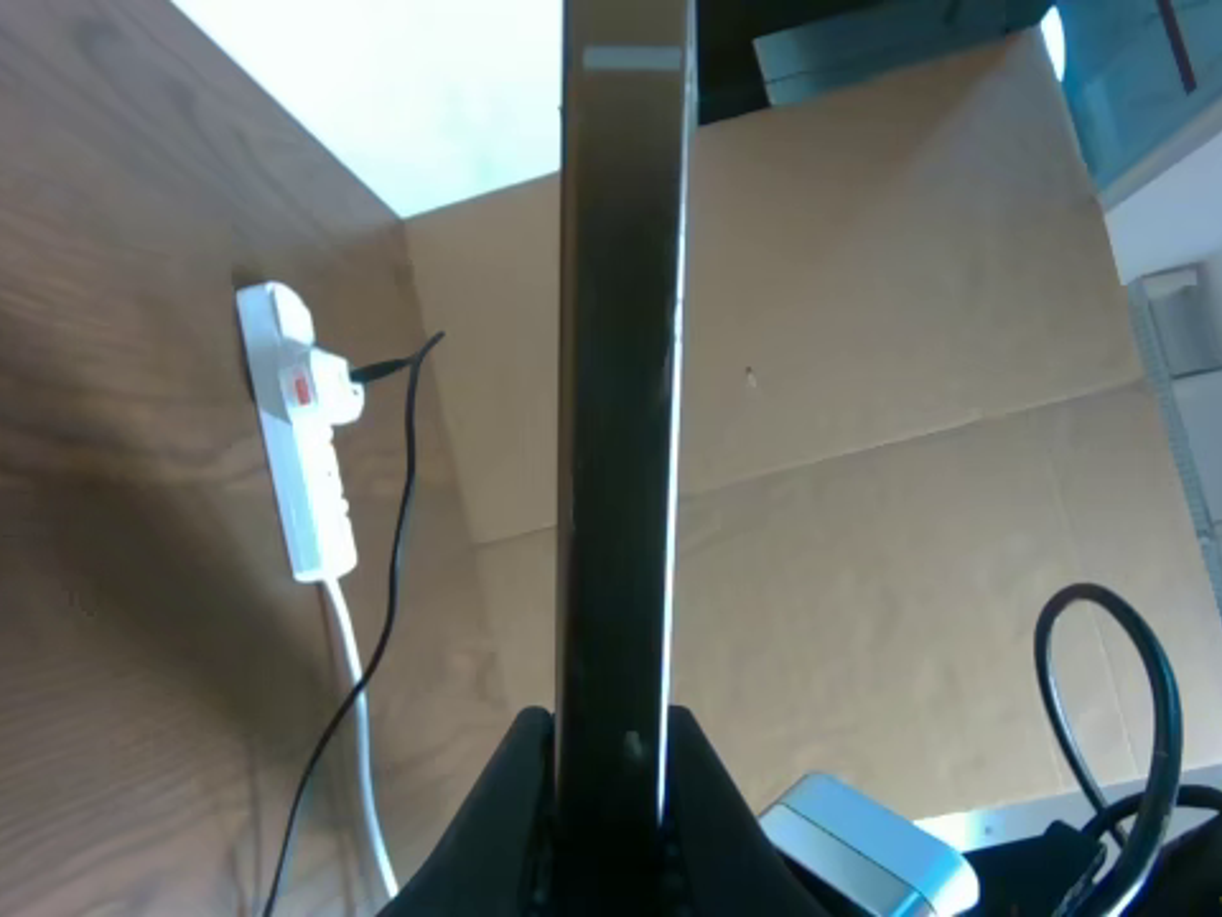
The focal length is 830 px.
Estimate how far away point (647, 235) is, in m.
0.067
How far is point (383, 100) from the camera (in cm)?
76.2
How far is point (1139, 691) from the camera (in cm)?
85.3
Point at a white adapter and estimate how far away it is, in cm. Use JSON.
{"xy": [306, 396], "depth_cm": 54.1}
